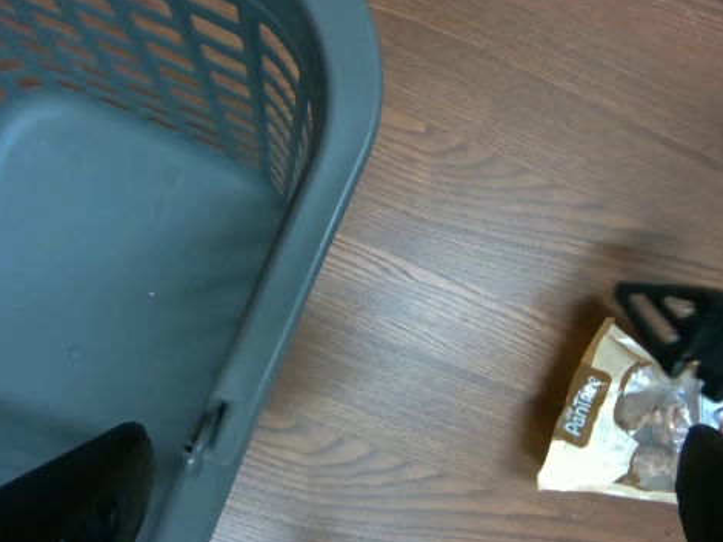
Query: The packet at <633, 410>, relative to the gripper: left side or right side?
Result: right
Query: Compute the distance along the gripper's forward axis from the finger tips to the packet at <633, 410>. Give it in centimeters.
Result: 26.5
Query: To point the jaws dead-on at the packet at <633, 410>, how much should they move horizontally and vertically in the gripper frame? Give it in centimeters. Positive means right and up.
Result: 19.4, -22.2
